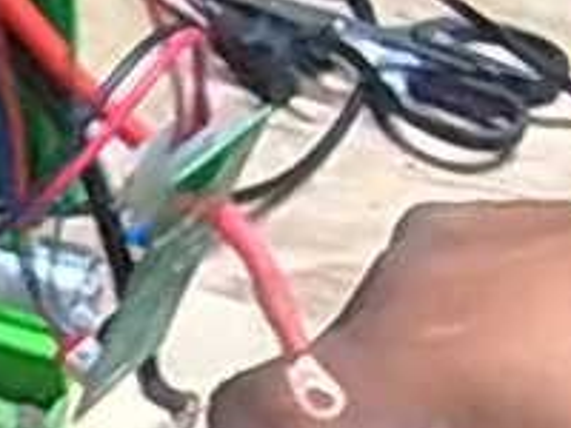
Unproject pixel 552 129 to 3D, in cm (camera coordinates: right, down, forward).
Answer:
(8.5, -2.7, 52.2)

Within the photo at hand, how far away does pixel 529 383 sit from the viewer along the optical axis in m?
0.36

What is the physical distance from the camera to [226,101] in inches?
20.87

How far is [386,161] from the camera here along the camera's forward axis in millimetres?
510

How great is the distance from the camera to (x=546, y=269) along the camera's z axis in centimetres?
37.0

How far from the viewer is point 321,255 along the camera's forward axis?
479mm

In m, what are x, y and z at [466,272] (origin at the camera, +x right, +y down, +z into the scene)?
(0.042, 0.014, 0.380)

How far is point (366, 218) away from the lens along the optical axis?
49.5 centimetres

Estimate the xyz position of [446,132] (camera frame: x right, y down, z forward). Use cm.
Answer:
(5.1, -2.6, 51.5)

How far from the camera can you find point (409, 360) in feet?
1.21

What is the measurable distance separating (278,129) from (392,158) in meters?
0.04

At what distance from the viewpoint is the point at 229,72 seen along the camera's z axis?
0.53m

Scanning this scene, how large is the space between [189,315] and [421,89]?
0.12 metres

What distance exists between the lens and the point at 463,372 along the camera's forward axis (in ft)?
1.20
